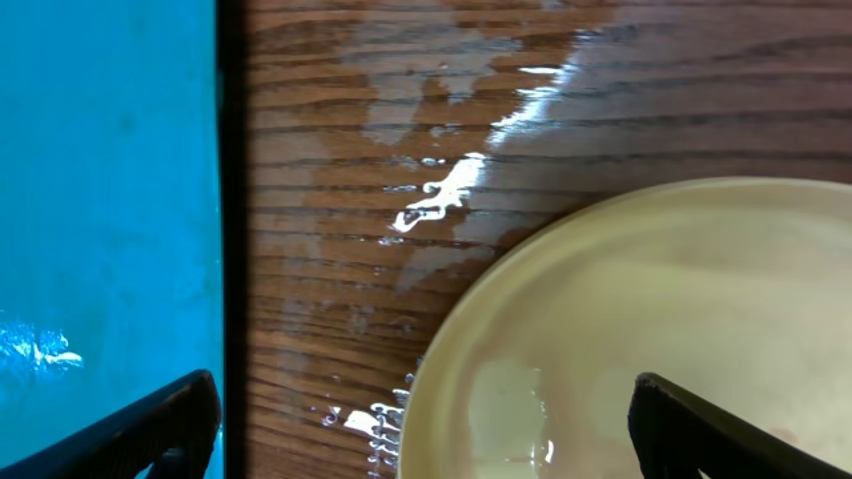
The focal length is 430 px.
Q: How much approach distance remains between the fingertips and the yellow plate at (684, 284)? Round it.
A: 4 centimetres
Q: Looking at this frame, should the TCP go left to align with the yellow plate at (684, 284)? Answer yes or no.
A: no
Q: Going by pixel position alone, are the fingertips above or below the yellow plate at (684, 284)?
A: below
